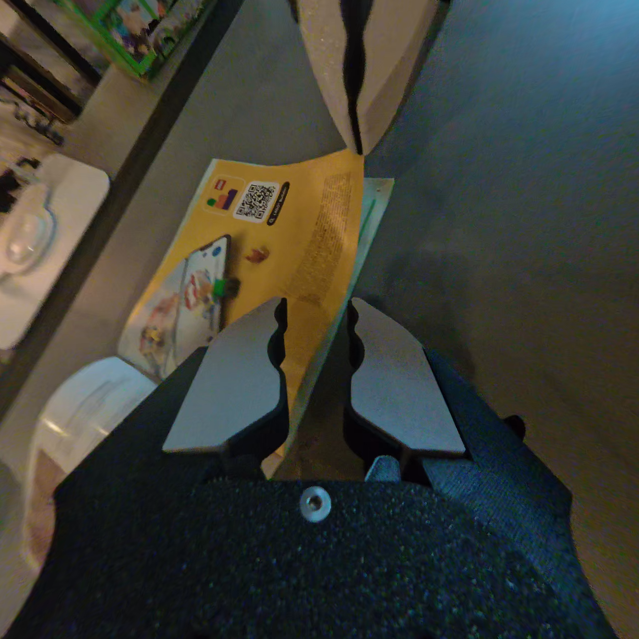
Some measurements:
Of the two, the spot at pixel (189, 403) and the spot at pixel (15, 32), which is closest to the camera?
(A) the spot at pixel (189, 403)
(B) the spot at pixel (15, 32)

A

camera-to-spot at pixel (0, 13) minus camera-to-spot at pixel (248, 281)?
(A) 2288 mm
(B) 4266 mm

A

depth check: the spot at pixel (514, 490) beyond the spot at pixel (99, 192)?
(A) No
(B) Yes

A

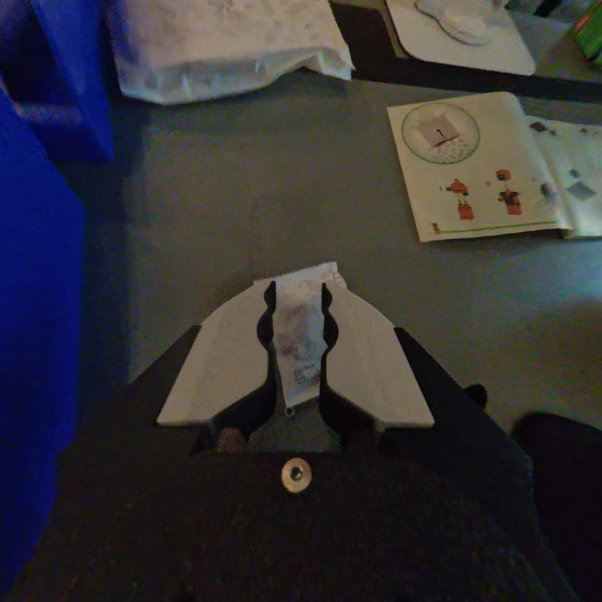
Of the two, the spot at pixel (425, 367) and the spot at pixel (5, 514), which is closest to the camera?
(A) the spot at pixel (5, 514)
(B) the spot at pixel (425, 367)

B

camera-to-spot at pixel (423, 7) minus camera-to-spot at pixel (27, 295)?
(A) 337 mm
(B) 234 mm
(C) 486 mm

B

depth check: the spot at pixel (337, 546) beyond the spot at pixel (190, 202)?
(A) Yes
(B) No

B

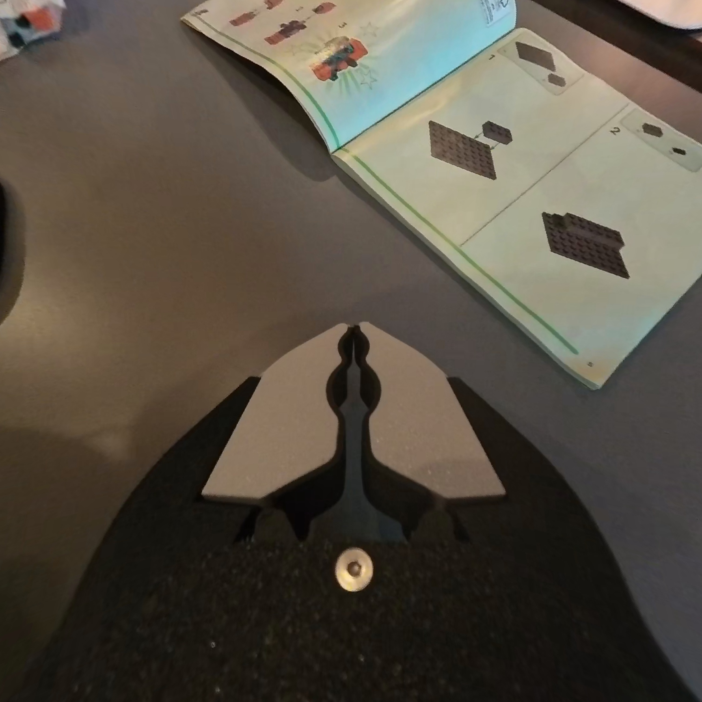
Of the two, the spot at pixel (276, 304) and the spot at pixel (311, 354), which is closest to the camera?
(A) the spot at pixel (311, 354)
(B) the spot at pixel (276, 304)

A

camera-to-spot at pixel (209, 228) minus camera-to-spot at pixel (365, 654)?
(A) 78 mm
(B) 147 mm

B

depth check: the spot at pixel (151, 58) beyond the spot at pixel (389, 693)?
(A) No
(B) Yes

B

